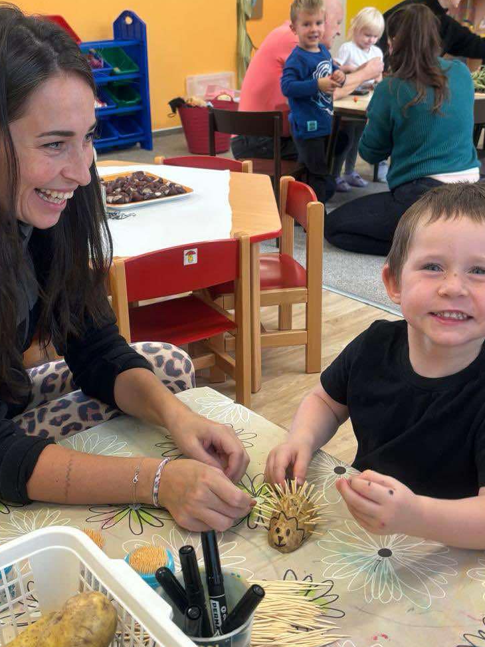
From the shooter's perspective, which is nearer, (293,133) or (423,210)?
(423,210)

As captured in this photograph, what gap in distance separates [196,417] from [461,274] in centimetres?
43

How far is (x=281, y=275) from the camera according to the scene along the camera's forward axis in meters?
2.97

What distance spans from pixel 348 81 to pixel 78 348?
3804 millimetres

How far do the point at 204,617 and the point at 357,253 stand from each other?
3574 millimetres

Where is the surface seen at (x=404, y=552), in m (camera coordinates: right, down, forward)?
(0.19, 0.27, 0.94)

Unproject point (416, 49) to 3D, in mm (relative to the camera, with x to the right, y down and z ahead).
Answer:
(798, -1257, 3575)

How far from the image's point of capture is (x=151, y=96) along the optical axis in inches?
266

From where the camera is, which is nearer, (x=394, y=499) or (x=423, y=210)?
(x=394, y=499)

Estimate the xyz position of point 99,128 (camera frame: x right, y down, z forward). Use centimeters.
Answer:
(-119, -163, 639)

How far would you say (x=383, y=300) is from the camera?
3.57 metres

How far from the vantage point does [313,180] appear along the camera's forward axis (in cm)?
466

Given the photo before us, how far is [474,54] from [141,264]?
4280 millimetres

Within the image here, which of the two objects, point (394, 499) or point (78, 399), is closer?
point (394, 499)

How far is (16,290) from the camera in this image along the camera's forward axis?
1.19 m

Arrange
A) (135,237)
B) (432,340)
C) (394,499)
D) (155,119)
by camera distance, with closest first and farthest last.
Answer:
1. (394,499)
2. (432,340)
3. (135,237)
4. (155,119)

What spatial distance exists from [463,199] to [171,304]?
1.68 m

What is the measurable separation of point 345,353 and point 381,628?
0.54 m

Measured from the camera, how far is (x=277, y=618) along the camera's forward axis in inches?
32.5

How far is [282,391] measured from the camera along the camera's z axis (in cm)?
280

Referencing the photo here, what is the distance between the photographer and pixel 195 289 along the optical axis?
94.1 inches

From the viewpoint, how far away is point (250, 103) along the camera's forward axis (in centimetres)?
476

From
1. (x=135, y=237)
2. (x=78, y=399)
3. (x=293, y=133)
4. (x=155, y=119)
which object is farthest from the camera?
(x=155, y=119)
